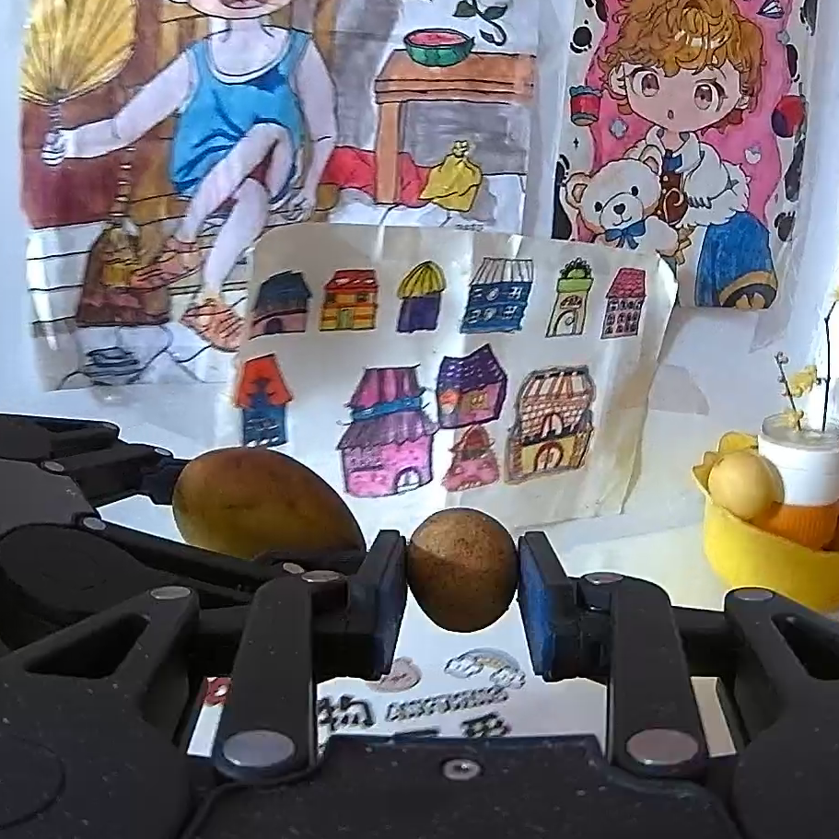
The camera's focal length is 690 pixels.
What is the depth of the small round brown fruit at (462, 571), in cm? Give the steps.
Physical size ~ 2.5 cm
Edge pixels: (462, 508), (462, 631)
Apparent size = 631 - 508 = 123 px
Depth = focal length * physical size / apparent size = 690 * 2.5 / 123 = 14.0 cm
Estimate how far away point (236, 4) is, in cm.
39.6
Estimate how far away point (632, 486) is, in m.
0.651
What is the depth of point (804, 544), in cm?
52.8
